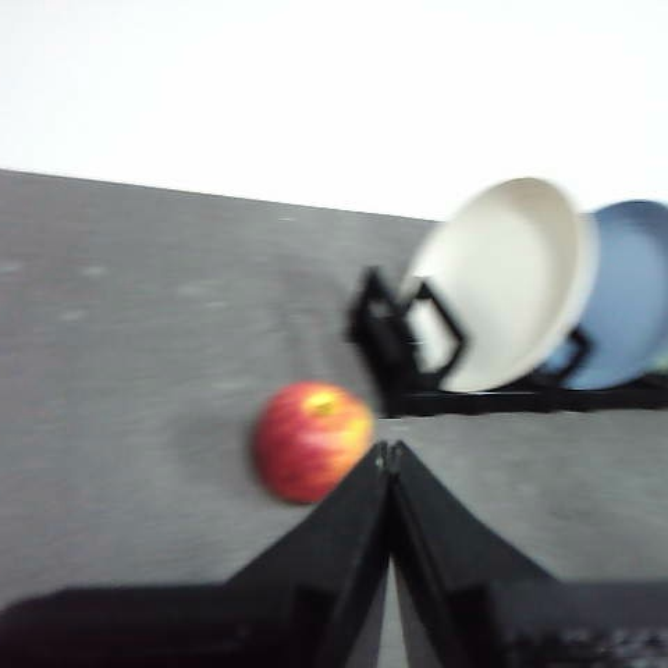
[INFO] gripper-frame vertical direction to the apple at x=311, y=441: Down.
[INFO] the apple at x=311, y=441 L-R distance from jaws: Left by 4.8 centimetres.
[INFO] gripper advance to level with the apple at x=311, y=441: 23.0 centimetres.
